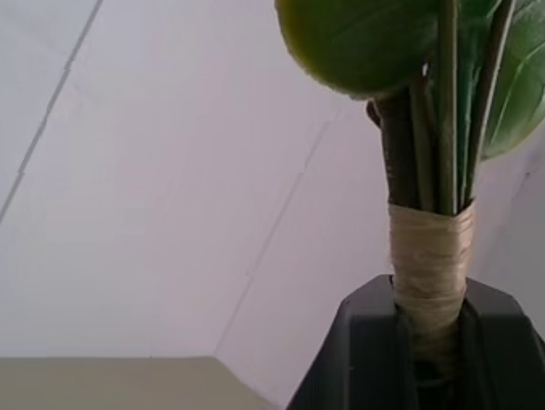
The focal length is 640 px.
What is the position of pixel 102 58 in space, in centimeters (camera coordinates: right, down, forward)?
(-14.9, -12.9, 60.1)

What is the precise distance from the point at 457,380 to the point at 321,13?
4.7cm

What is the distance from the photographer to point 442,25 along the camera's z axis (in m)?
0.070

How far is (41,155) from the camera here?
599mm

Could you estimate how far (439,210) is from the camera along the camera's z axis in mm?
74

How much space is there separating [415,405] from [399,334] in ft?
0.034

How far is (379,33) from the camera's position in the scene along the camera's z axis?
7.3 centimetres

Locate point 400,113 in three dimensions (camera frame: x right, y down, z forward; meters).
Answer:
(0.015, -0.011, 0.075)

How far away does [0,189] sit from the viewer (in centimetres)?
58.4

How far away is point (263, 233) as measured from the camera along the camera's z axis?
826 millimetres

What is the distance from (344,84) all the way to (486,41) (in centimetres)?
1.7

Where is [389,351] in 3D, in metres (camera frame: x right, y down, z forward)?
(0.013, 0.016, 0.069)

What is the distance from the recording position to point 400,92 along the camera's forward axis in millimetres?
76

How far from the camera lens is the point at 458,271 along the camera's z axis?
76mm

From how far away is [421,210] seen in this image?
7.4 cm

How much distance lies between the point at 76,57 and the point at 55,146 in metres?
0.081

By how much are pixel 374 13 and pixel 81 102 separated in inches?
22.31
